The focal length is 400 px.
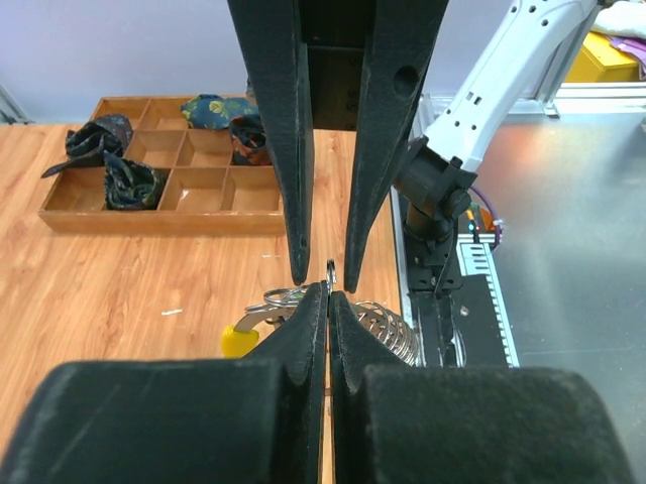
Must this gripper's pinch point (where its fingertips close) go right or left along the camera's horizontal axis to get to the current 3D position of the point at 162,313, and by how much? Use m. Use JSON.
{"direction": "left", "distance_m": 0.216}

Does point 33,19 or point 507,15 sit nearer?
point 507,15

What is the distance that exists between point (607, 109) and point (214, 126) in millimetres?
693

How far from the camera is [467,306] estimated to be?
0.500m

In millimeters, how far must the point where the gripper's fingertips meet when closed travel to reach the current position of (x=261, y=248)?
422

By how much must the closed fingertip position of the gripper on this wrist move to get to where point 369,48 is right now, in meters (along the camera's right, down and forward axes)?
(0.013, -0.079, -0.028)

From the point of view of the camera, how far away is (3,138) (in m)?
0.709

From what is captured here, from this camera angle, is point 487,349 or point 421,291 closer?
point 487,349

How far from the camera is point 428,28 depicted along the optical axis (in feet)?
0.373

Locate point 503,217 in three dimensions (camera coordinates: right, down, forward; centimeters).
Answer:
(25.7, -4.2, 58.0)

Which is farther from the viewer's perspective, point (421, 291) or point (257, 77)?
point (421, 291)

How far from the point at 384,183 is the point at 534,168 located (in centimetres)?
59.4

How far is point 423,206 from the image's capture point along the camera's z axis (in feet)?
1.498

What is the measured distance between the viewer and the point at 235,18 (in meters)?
0.116

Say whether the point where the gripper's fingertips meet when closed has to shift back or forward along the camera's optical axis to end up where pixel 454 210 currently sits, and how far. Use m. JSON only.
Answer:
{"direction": "forward", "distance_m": 0.297}

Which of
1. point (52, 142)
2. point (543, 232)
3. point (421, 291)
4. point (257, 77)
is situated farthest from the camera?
point (52, 142)

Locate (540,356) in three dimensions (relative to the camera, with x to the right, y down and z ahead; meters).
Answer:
(0.250, 0.132, 0.463)

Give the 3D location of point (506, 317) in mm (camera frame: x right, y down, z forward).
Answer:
(222, 90, 492)

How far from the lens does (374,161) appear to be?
13.5cm

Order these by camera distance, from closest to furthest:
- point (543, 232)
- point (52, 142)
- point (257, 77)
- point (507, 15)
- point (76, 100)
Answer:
1. point (257, 77)
2. point (507, 15)
3. point (543, 232)
4. point (52, 142)
5. point (76, 100)

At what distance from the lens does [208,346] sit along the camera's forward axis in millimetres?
482

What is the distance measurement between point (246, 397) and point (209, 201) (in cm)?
60.6

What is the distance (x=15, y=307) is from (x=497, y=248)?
0.658 metres

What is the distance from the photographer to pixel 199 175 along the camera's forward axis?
1.972 ft

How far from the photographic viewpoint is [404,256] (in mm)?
546

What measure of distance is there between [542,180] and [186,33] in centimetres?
62.7

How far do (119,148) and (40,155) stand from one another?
0.661 feet
